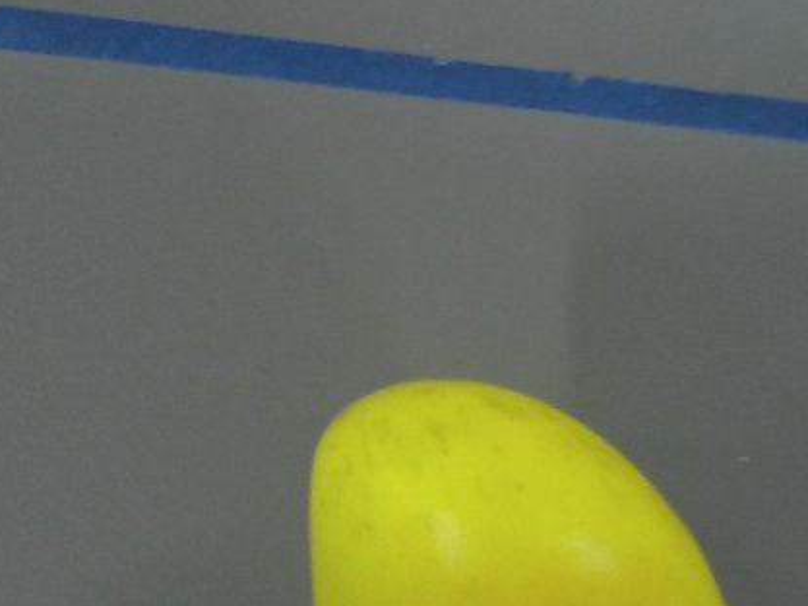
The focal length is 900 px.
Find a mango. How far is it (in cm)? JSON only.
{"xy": [512, 589], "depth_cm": 14.2}
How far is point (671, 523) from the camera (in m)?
0.162
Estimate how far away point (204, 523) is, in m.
0.209
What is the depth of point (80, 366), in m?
0.207
